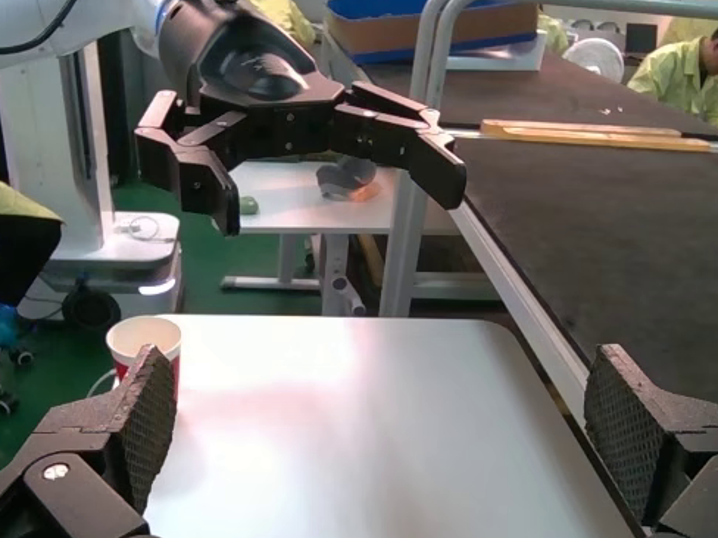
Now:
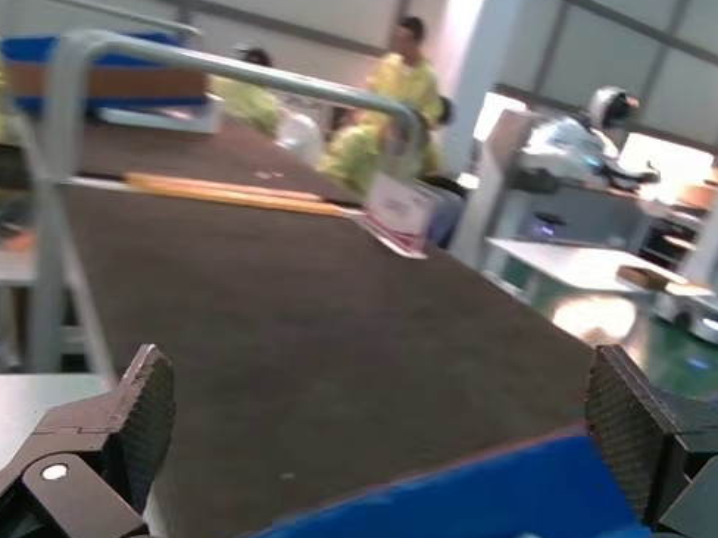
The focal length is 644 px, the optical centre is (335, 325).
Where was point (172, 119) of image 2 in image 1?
[495, 60]
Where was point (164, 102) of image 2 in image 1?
[489, 42]
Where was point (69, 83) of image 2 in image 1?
[437, 34]
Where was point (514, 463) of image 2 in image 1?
out of view
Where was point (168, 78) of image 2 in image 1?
[501, 16]
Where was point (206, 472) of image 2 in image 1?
hidden
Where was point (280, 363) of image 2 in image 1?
[716, 319]
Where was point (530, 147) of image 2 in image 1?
out of view
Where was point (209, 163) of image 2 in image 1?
[549, 103]
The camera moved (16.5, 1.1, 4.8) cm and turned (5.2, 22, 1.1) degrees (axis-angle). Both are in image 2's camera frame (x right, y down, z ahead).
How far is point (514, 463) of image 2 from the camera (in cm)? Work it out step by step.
Same point in image 1: out of view, so can't triangulate
Depth by eye ≈ 38.2 cm
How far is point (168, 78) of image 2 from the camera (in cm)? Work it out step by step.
Same point in image 1: (501, 16)
Lens distortion: small
With the camera's turn undone = (501, 16) rotated by (-5.2, -22, -1.1) degrees = (243, 91)
Shift in x = 243 - 168 = 75 px
Pixels from centre = 243 - 335 = -92 px
Depth = (focal length * move right - pixels from centre * move ahead) / shift = (644 * 16.5 - (-92) * 4.8) / 75 = (10626 - (-441.6)) / 75 = 11067.6 / 75 = 147.6 cm
